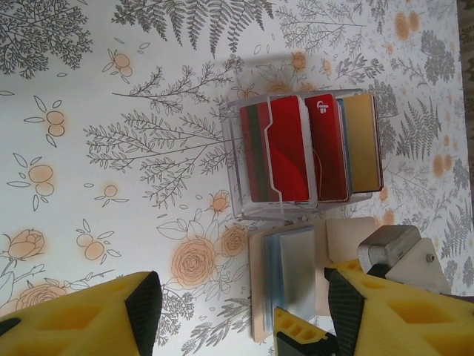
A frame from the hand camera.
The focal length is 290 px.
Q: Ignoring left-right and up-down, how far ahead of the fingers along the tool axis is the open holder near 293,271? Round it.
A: 15 cm
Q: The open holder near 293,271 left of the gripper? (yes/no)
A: no
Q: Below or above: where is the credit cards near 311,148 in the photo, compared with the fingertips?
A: above
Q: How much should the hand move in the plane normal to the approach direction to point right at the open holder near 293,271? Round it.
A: right 5 cm / down 13 cm
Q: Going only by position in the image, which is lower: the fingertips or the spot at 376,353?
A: the spot at 376,353
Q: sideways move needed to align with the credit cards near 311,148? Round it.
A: right 6 cm
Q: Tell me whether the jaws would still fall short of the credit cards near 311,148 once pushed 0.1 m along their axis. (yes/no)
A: yes
